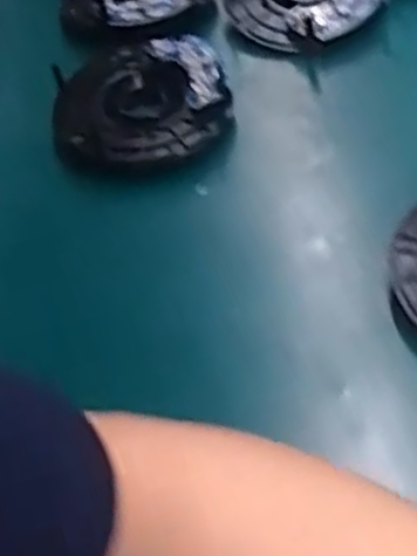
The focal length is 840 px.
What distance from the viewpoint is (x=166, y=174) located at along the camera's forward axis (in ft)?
1.47

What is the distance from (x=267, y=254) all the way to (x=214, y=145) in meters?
0.07

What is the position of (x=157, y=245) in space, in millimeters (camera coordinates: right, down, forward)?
(-26, -17, 427)

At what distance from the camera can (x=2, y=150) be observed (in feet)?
1.55

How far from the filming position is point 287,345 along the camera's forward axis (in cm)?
40.2

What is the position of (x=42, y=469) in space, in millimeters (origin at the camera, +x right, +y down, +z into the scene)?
(-58, 67, 303)

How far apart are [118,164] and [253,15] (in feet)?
0.47

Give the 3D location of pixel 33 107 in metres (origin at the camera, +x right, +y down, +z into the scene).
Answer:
(-0.103, -0.101, 0.485)

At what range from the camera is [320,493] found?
0.866 ft

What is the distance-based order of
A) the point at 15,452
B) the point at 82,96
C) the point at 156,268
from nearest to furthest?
the point at 15,452 → the point at 156,268 → the point at 82,96

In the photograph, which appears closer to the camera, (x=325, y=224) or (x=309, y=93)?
(x=325, y=224)

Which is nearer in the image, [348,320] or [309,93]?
[348,320]

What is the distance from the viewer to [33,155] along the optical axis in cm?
46.8

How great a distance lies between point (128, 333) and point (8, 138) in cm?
15.0

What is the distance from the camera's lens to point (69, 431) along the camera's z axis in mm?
299

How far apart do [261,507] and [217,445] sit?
1.00 inches

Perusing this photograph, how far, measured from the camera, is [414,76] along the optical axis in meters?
0.49

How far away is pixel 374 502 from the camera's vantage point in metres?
0.27

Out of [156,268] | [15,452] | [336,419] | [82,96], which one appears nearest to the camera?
[15,452]

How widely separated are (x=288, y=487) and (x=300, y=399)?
12.0 centimetres

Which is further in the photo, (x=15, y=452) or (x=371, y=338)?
(x=371, y=338)

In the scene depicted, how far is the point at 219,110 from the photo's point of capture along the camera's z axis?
18.05 inches

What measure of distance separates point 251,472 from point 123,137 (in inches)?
9.65
